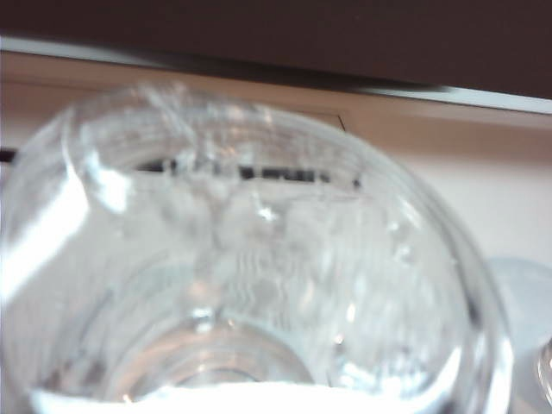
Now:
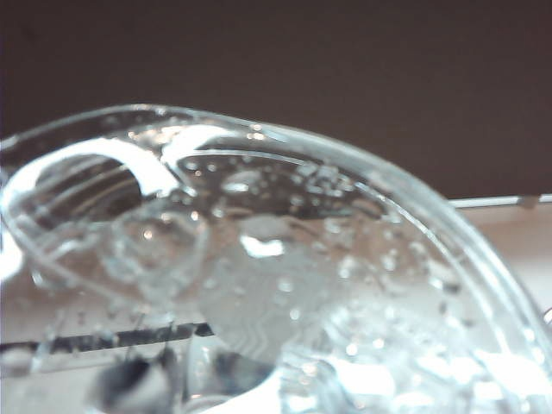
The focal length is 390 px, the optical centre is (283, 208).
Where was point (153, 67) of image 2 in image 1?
out of view
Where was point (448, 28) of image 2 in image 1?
out of view
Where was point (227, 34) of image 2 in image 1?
out of view
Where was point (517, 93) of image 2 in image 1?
out of view
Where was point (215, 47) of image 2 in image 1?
out of view
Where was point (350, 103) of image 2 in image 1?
out of view
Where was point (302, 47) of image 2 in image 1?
out of view
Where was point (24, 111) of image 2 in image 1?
out of view
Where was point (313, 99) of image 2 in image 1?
out of view
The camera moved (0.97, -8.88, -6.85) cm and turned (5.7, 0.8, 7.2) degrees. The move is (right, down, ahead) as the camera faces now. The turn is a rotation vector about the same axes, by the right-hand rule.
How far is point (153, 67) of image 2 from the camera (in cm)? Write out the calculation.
In image 1: out of view, so can't triangulate
Estimated depth ~ 30.9 cm
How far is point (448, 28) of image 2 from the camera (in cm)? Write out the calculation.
In image 1: out of view, so can't triangulate
Estimated depth ~ 34.1 cm
